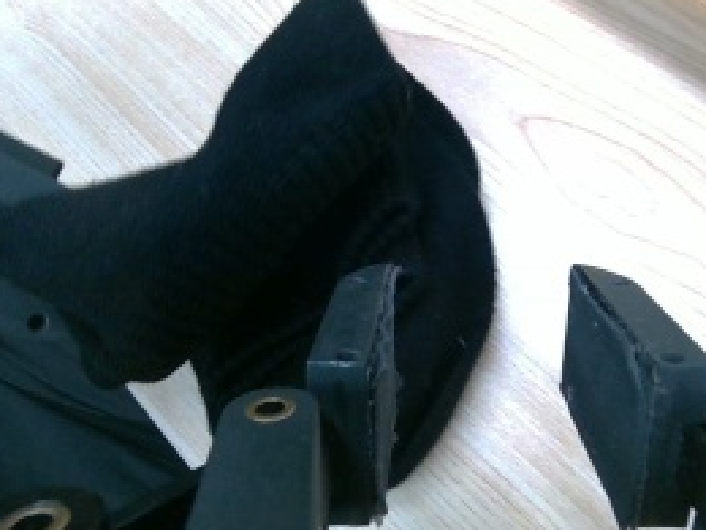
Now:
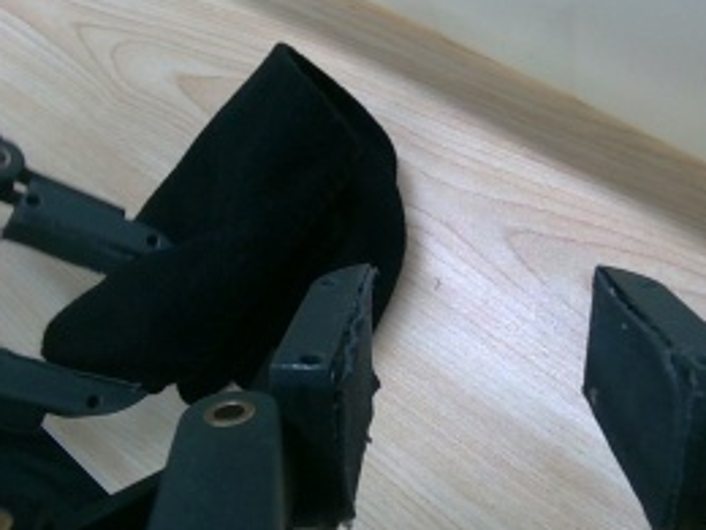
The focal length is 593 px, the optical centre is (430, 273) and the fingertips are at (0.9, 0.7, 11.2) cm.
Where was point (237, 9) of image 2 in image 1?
out of view
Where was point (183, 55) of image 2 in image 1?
[387, 0]
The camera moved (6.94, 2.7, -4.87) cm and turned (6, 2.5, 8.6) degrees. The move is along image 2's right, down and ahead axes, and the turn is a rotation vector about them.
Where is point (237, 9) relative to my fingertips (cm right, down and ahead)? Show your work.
In image 1: out of view, so can't triangulate
Depth ~ 25.0 cm
Right of the camera = (x - centre x) * depth / focal length = (237 - 430) * 25.0 / 593 = -8.1 cm
Down from the camera = (y - centre y) * depth / focal length = (9 - 273) * 25.0 / 593 = -11.1 cm
Offset = (right, down, depth) - fingertips = (-8.1, -11.1, 25.0) - (0.9, 0.7, 11.2) = (-9.0, -11.8, 13.8) cm
Would closing now pinch that exact spot? no
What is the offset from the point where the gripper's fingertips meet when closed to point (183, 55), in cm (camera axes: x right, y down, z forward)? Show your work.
In image 1: (387, 0)
Lens distortion: small
Corrected for the turn = (387, 0) rotated by (-6, -2.5, -8.6) degrees = (329, 81)
Disparity in x = 329 - 183 = 146 px
Pixels from centre = 329 - 430 = -101 px
Depth = (focal length * move right - pixels from centre * move ahead) / disparity = (593 * 6.94 - (-101) * (-4.87)) / 146 = (4115.42 - 491.87) / 146 = 3623.55 / 146 = 24.8 cm
Right of the camera = (x - centre x) * depth / focal length = (183 - 430) * 24.8 / 593 = -10.3 cm
Down from the camera = (y - centre y) * depth / focal length = (55 - 273) * 24.8 / 593 = -9.1 cm
Offset = (right, down, depth) - fingertips = (-10.3, -9.1, 24.8) - (0.9, 0.7, 11.2) = (-11.2, -9.8, 13.6) cm
Would closing now pinch that exact spot? no
